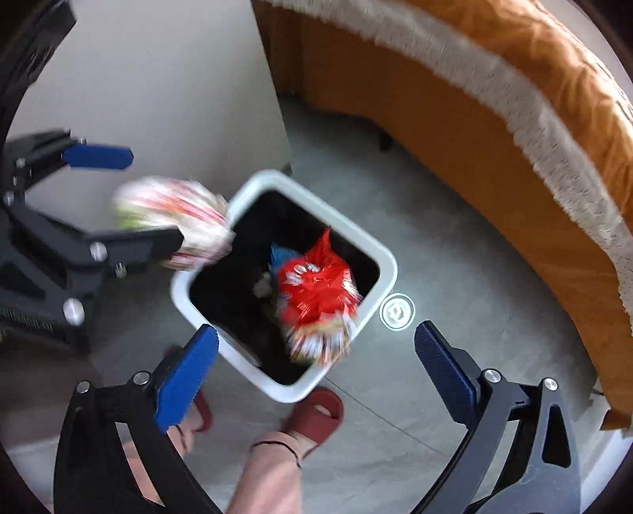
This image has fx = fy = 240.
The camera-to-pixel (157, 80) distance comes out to 6.2 inches.
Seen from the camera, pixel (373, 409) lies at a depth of 19.0 inches.
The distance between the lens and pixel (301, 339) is 7.6 inches.
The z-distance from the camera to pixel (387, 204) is 22.7 inches.
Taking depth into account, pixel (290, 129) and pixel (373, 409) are 30.7 inches apart.
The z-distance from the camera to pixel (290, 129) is 25.2 inches.
